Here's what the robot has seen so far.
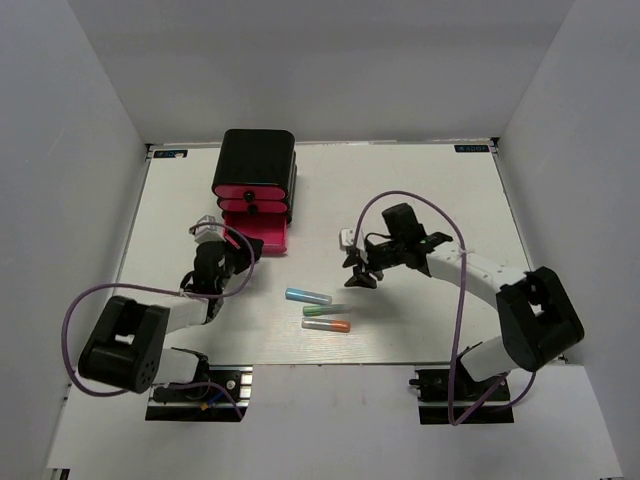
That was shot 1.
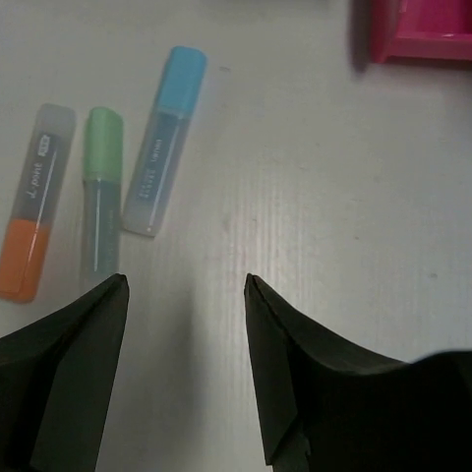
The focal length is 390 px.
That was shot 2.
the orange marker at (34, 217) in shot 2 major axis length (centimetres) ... 12.1
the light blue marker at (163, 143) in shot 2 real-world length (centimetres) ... 11.9
